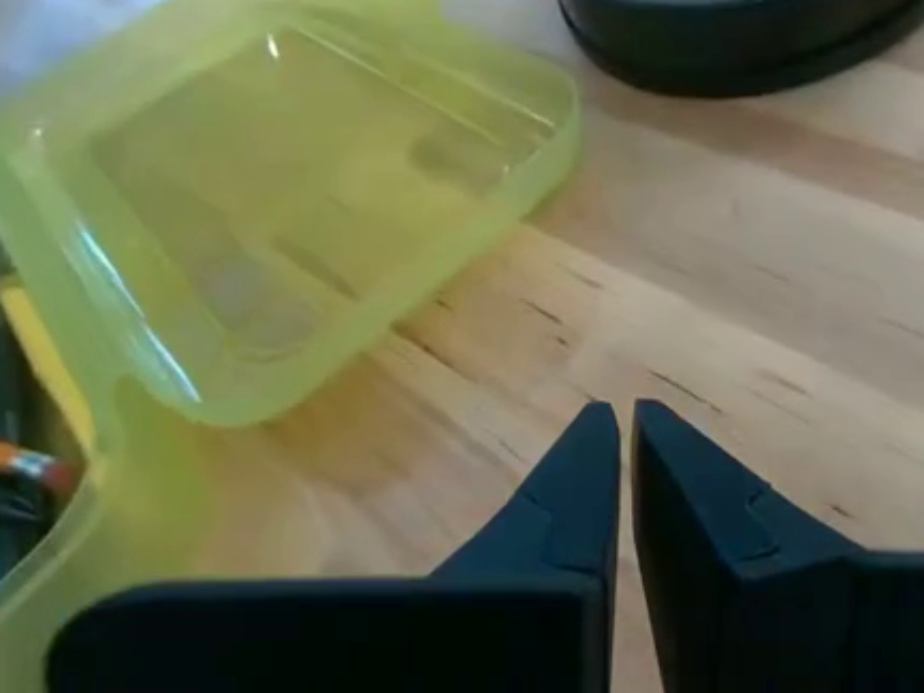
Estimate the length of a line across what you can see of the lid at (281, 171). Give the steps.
True span ≈ 17.2 cm
Edges: (43, 314), (495, 43)
Span in the image = √((495 - 43)² + (314 - 43)²) = 527 px
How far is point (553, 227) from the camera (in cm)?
19.9
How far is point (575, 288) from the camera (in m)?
0.19
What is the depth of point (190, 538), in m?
0.18
